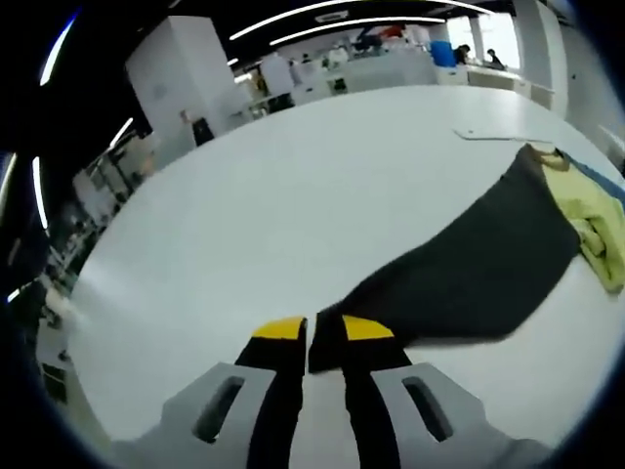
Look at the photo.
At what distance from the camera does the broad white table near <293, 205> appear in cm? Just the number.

28.4

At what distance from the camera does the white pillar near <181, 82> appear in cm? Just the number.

174.3

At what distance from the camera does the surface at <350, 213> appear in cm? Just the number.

24.0

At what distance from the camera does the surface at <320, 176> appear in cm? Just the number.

31.3

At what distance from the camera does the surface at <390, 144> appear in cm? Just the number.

32.3

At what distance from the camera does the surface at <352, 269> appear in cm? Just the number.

19.1

